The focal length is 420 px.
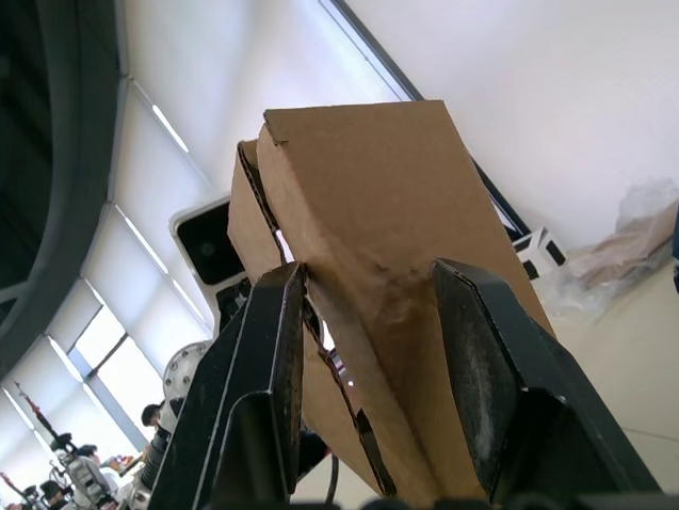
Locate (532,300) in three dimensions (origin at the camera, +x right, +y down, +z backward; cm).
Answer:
(5.7, 1.3, -12.1)

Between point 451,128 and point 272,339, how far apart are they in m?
0.090

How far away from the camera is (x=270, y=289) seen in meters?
0.077

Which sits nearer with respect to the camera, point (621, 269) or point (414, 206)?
point (414, 206)

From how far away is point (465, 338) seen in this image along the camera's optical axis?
0.076 m

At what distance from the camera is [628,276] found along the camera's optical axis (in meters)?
0.608

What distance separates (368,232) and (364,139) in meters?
0.026

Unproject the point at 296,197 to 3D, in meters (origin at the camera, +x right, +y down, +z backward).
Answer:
(-0.010, -0.013, -0.099)

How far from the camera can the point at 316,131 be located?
0.102m

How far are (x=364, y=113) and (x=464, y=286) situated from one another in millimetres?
57

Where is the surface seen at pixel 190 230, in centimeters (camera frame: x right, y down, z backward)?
(-8.4, -1.3, -23.4)

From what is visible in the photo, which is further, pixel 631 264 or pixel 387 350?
pixel 631 264

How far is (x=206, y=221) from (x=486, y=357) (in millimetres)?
199

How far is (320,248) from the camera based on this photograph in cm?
9.9

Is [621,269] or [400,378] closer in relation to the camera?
[400,378]

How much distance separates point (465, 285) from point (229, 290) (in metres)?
0.183

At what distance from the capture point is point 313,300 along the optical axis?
11.4 centimetres

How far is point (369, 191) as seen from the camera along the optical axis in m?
0.102

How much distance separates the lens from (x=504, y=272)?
12.1 centimetres

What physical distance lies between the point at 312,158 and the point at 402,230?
0.028m

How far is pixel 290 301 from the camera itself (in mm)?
76
